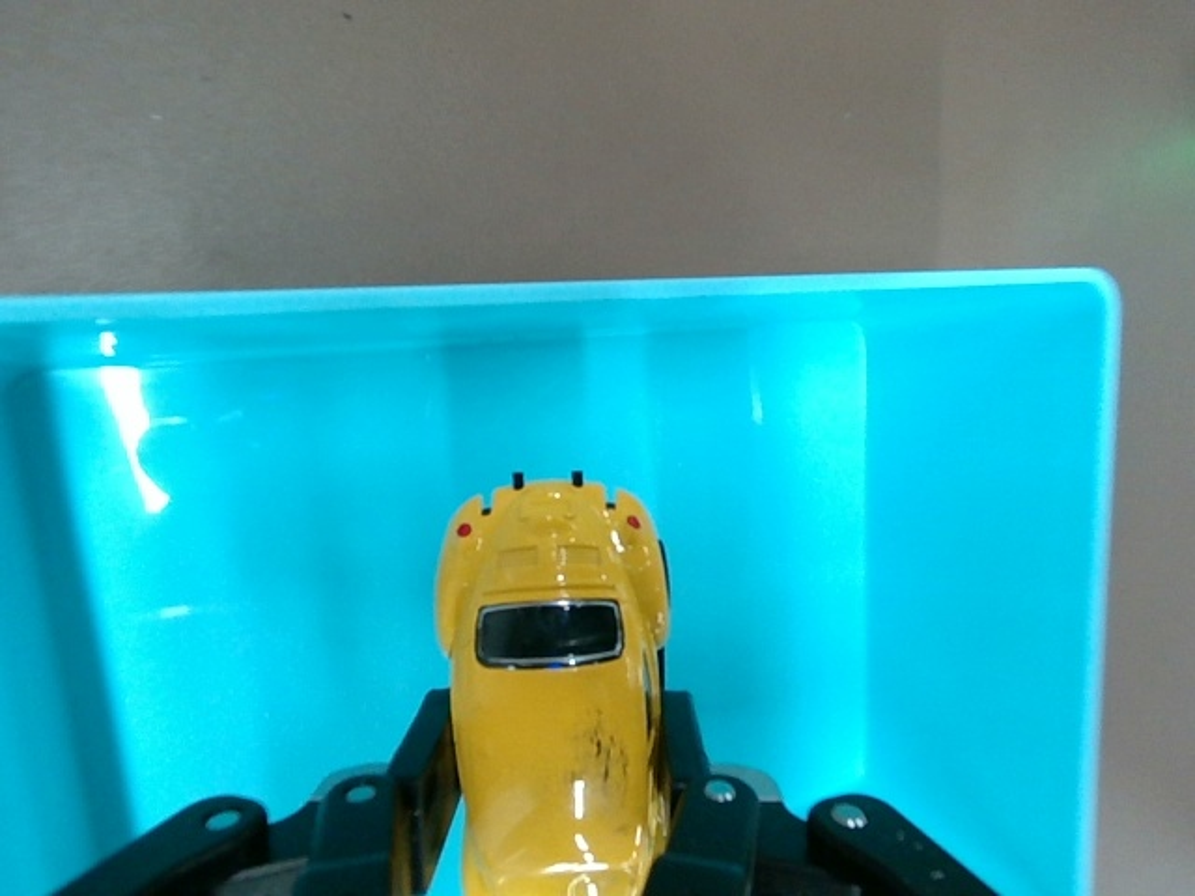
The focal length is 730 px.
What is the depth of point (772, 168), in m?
0.279
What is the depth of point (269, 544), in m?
0.219
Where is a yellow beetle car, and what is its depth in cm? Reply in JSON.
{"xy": [553, 577], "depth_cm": 13.7}
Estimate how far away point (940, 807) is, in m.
0.307
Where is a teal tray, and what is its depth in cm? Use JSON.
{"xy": [869, 458], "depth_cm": 31.5}
